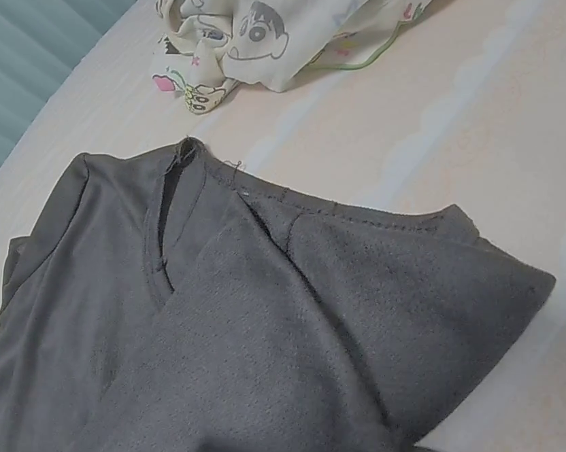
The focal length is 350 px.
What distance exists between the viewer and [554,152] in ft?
0.361

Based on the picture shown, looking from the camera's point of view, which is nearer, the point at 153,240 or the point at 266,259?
the point at 266,259

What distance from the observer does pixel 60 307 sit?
218 mm

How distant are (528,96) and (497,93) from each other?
13 millimetres

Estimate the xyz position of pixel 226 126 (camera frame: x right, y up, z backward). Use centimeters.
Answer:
(-3.7, 6.7, -23.2)

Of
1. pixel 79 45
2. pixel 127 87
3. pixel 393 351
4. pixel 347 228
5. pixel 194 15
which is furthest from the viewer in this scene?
pixel 79 45

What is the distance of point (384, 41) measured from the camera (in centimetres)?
19.5

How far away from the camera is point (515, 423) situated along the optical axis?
0.075 metres

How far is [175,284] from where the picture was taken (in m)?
0.168

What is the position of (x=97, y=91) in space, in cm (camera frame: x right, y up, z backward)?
(-30.9, 23.6, -54.4)

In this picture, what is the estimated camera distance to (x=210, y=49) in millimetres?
215

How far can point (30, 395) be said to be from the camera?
0.191 meters

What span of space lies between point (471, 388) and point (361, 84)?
0.157 m

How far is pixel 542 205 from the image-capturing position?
4.07 inches

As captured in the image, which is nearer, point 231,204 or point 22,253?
point 231,204

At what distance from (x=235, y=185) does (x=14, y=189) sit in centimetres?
64.6

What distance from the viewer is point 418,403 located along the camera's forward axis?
8.5 centimetres

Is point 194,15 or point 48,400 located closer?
point 48,400

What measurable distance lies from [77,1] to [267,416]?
5.416 feet

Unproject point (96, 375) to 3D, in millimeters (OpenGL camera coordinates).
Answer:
(-102, -79, -165)

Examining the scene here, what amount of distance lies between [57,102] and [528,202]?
1.046m

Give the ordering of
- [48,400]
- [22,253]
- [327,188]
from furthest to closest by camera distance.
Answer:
[22,253]
[48,400]
[327,188]

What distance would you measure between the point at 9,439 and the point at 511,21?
1.339ft
